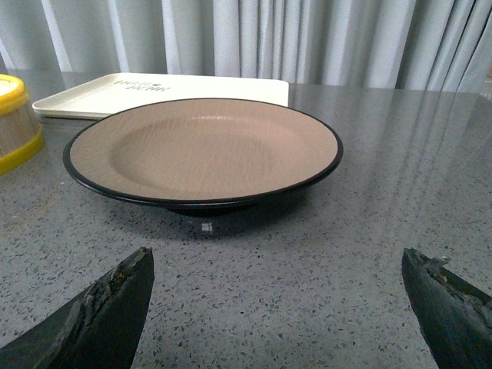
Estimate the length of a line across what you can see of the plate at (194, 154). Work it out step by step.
Real size ≈ 20.6 cm
Edges: (64, 161), (342, 146)
Size in pixels = √((342 − 64)² + (161 − 146)²) = 278 px
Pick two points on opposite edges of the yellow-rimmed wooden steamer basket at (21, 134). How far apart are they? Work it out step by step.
Real size ≈ 9.0 cm
Edges: (21, 81), (21, 163)
Size in pixels = 163 − 81 = 82 px
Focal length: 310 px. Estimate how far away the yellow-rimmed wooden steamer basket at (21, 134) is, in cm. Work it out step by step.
Distance from the camera = focal length × real size ÷ size in pixels = 310 × 9.0 ÷ 82 = 34.0 cm
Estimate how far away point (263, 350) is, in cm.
15.0
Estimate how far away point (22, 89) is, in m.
0.321
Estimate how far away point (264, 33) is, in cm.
62.3
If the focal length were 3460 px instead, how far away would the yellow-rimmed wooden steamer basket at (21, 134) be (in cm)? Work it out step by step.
Distance from the camera = focal length × real size ÷ size in pixels = 3460 × 9.0 ÷ 82 = 379.8 cm
